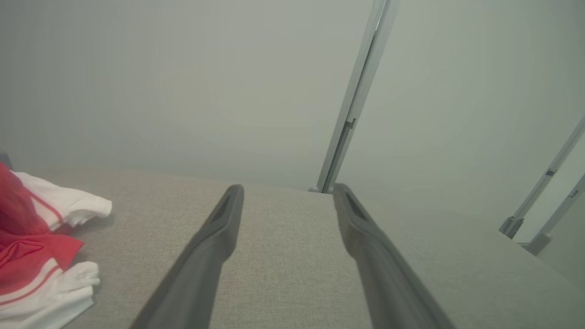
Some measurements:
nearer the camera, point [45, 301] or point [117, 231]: point [45, 301]
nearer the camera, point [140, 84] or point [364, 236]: point [364, 236]
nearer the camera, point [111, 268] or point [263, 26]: point [111, 268]
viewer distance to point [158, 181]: 39.9 cm
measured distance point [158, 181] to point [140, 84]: 30.6 cm
